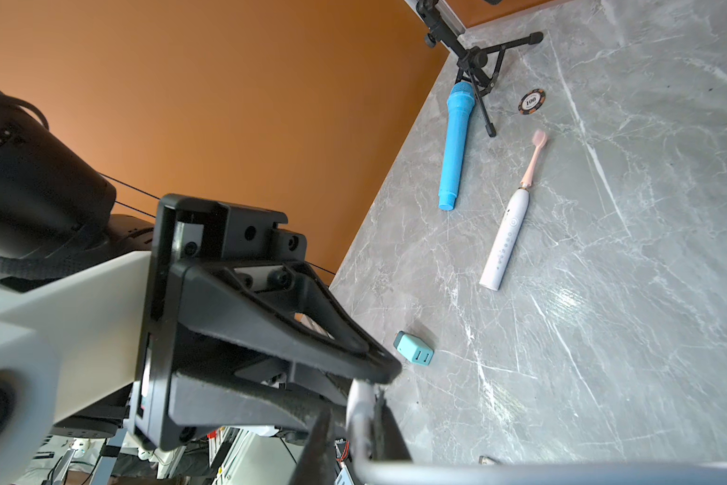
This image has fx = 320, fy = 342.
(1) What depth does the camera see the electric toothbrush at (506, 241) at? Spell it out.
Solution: forty-two centimetres
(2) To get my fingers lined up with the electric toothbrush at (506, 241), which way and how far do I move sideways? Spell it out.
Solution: right: twenty centimetres
